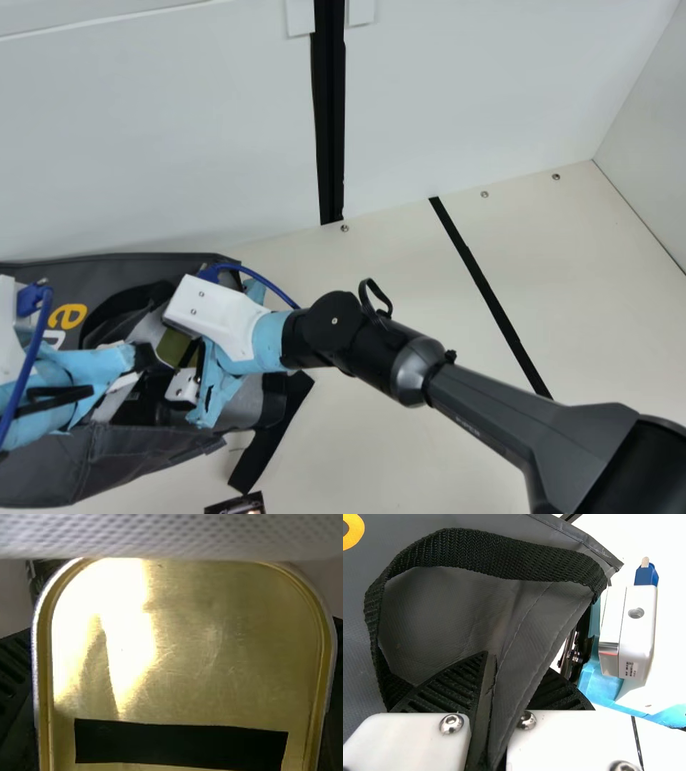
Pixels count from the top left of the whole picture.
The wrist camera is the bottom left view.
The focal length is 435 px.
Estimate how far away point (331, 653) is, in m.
0.082
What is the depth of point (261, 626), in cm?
8.2
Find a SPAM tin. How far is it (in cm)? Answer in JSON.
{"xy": [188, 674], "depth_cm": 8.3}
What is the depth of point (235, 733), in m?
0.085
